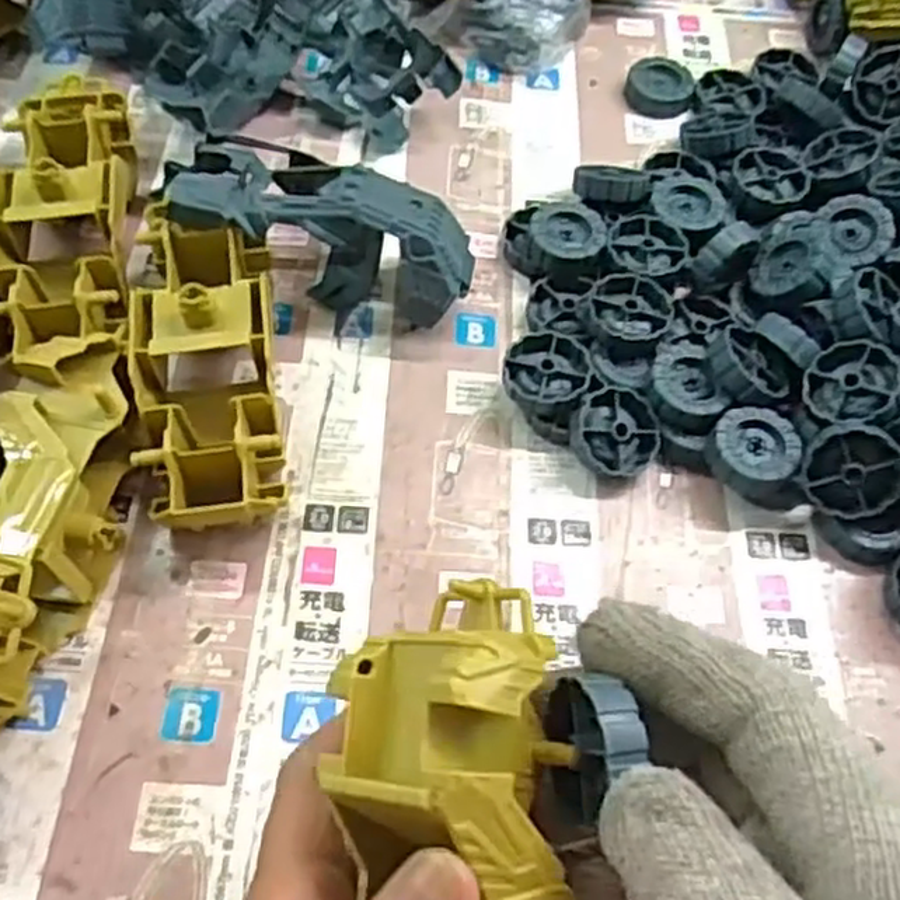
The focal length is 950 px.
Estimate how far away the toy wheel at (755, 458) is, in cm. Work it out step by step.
Opposite edges: (756, 406), (756, 505)
Actual size ≈ 4.3 cm
Size in pixels = 505 − 406 = 99 px
Distance from the camera = focal length × actual size ÷ size in pixels = 950 × 4.3 ÷ 99 = 41.3 cm
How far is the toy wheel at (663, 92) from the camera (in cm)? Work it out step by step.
Opposite edges: (623, 88), (695, 88)
Actual size ≈ 4.2 cm
Size in pixels = 695 − 623 = 72 px
Distance from the camera = focal length × actual size ÷ size in pixels = 950 × 4.2 ÷ 72 = 55.4 cm
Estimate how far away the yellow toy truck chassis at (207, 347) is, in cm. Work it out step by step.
Opposite edges: (161, 206), (172, 529)
Actual size ≈ 13.8 cm
Size in pixels = √((172 − 161)² + (529 − 206)²) = 323 px
Distance from the camera = focal length × actual size ÷ size in pixels = 950 × 13.8 ÷ 323 = 40.6 cm
